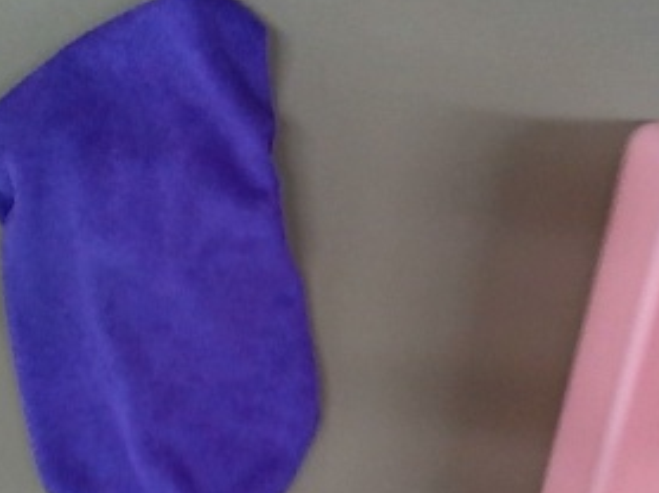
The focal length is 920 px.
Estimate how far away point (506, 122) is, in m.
0.403
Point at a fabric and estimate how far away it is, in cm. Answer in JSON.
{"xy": [122, 174], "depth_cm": 39.8}
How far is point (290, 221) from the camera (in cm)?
42.3
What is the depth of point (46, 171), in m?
0.398
